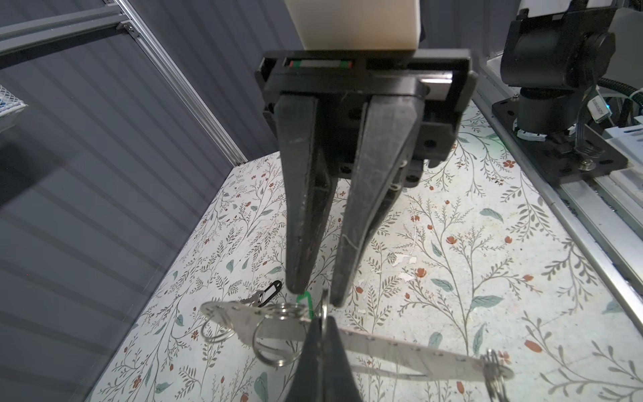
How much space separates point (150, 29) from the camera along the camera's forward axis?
0.608 m

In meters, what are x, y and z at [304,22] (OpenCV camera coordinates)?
(-0.008, -0.077, 0.104)

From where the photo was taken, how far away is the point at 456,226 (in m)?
0.296

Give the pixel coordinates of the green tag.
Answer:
[307,301]

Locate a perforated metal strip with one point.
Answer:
[400,351]

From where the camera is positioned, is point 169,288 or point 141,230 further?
point 141,230

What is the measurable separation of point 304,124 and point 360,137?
25mm

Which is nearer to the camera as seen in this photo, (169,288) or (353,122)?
(353,122)

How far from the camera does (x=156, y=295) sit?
0.490 metres

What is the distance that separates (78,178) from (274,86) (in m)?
0.583

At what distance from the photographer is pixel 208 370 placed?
1.043 feet

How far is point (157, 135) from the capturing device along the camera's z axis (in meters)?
0.611

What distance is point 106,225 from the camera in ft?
1.578

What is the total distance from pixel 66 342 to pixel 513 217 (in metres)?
0.732

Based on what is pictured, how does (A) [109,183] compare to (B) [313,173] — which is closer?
(B) [313,173]

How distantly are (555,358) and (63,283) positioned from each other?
27.63 inches

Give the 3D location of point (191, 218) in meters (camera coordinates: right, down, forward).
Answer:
(-0.380, 0.048, 0.658)

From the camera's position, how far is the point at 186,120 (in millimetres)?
699

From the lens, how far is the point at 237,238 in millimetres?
498
